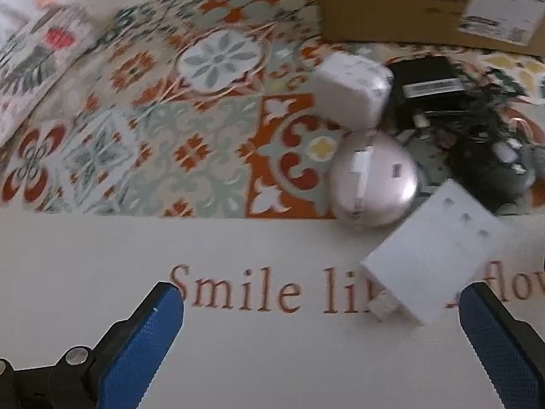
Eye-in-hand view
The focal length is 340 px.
(1) Should the camera swing right or left to carry the silver mouse away from the centre of the view?
Solution: left
(2) Zoomed in at the top of this image and scrolling down, which of the silver mouse or the white plug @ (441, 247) comes into view first?
Solution: the silver mouse
(3) Would you be wrong to say the silver mouse is in neither the centre nor the left of the picture?
Solution: no
